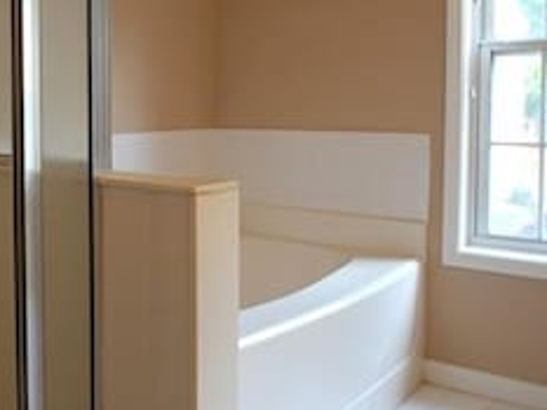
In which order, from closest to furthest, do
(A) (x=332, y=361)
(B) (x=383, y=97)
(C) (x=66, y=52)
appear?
(C) (x=66, y=52), (A) (x=332, y=361), (B) (x=383, y=97)

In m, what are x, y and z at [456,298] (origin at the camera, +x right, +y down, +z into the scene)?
(0.69, 0.35, 2.95)

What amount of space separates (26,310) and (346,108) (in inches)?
73.8

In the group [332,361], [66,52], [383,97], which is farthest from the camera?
[383,97]

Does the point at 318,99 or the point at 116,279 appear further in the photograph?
the point at 318,99

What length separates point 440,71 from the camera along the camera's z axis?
112 inches

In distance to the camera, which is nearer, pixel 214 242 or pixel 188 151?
pixel 214 242

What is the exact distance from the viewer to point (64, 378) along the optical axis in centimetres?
163

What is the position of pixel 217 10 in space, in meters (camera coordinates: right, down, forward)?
(-0.28, -0.95, 3.35)

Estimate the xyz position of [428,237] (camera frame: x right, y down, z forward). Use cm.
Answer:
(59, 12, 297)

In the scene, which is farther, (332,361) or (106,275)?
(332,361)

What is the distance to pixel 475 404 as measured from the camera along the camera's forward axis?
9.42ft

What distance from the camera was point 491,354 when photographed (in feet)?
9.55

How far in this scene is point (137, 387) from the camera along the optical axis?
5.36 ft

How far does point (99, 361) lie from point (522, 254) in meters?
1.78

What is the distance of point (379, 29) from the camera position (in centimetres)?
295

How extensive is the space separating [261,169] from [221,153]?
0.75 feet

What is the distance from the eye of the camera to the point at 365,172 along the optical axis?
10.0 ft

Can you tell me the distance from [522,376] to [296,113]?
135 cm

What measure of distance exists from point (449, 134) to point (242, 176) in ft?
3.22

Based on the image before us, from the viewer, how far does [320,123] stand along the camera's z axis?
3137 millimetres

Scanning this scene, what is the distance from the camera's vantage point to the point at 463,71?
2.82 meters

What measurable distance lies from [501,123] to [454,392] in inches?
41.9
